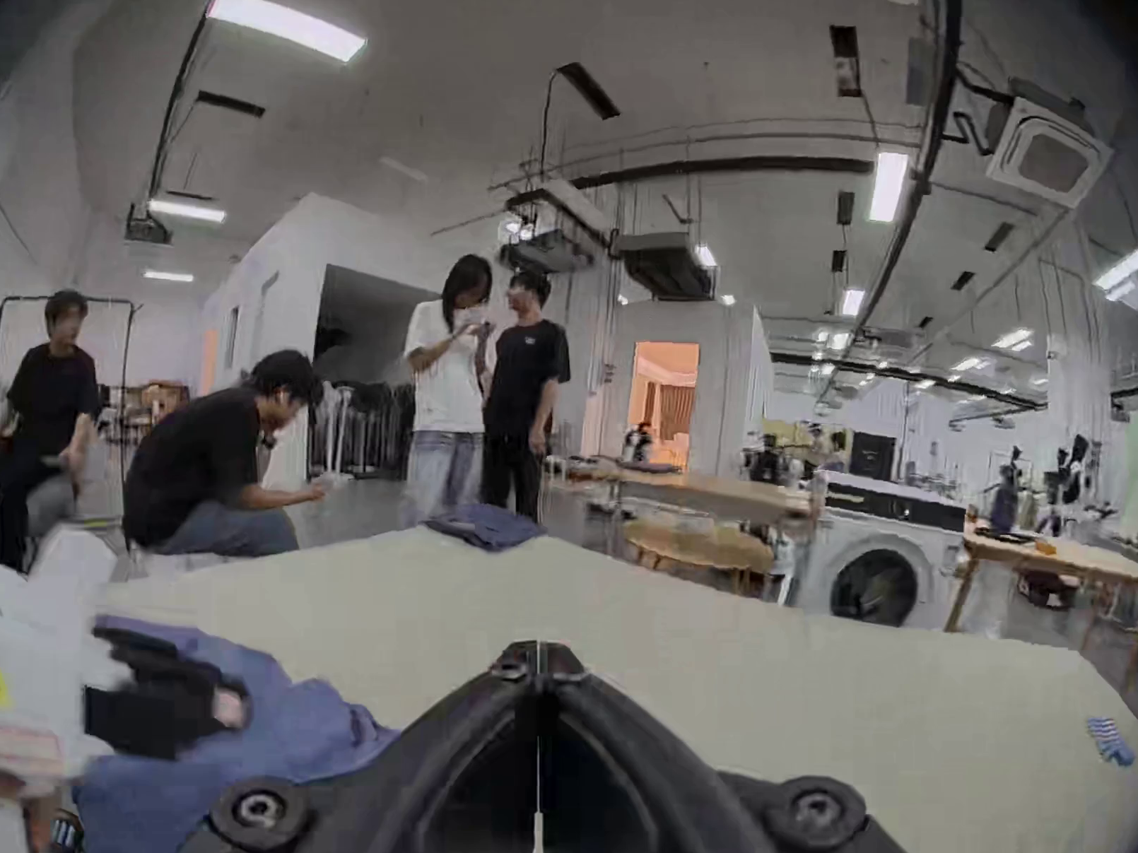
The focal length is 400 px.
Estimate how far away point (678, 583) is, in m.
0.945
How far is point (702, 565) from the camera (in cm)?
152.0
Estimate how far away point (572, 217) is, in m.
4.411
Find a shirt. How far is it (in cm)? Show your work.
Location: (529, 354)
Endpoints: (518, 437), (541, 321)
Size in pixels = √((541 - 518)² + (437 - 321)²) = 118 px
True size ≈ 64.4 cm
Depth = focal length × true size / size in pixels = 400 × 64.4 / 118 = 218.3 cm
